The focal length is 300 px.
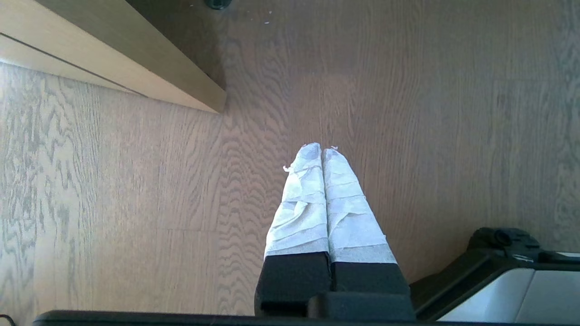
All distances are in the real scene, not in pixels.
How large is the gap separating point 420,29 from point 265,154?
15.81 inches

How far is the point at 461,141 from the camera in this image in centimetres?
58.8

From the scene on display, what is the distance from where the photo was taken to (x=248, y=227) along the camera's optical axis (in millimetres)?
594

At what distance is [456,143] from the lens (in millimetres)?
588

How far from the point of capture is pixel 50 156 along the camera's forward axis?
0.602 meters

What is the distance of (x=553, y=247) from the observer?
1.908 feet

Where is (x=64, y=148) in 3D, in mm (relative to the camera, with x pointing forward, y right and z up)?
(600, -466, 39)

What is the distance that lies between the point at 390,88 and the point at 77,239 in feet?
2.338

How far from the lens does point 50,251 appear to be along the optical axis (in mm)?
607

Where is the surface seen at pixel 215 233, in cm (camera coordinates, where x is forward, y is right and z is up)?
(59.5, -15.2, -13.4)

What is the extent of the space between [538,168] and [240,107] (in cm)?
60.9

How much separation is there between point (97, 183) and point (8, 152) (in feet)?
0.651

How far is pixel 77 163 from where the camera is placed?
0.599 metres

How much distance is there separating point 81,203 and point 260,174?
1.232ft

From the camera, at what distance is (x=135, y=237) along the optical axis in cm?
59.9

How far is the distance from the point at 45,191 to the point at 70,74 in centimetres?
25.9

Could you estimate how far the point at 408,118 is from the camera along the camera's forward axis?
591mm

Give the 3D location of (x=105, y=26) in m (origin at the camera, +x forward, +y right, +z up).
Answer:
(0.245, -0.156, 0.119)
